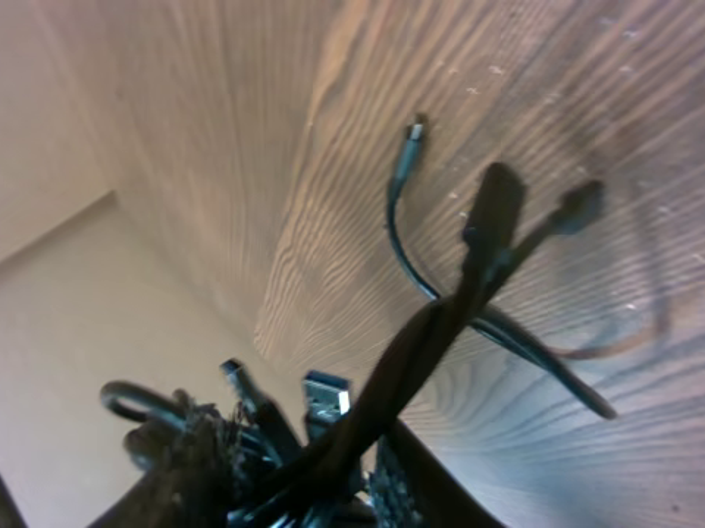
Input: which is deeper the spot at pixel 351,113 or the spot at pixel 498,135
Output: My answer is the spot at pixel 351,113.
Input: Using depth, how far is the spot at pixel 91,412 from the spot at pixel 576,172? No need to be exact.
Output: Around 85 centimetres, point to point.
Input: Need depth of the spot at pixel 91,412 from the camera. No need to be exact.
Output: Close to 78 centimetres.
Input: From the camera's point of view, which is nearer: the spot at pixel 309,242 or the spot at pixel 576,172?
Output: The spot at pixel 576,172 is nearer the lens.
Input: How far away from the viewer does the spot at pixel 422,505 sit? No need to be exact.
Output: 6 centimetres, roughly.
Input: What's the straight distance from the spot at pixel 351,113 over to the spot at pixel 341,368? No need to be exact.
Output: roughly 36 centimetres
